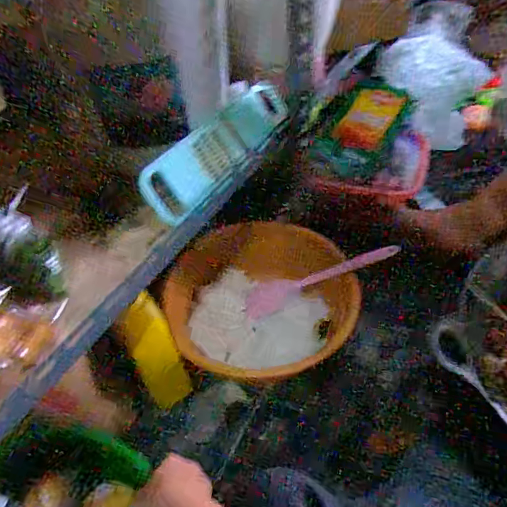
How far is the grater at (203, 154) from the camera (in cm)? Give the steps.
Opposite edges: (149, 206), (274, 86)
Physical size ≈ 22.6 cm
Apparent size = √((274 − 149)² + (206 − 86)²) = 173 px
Focal length ≈ 470 px
Depth = focal length × physical size / apparent size = 470 × 22.6 / 173 = 61.4 cm
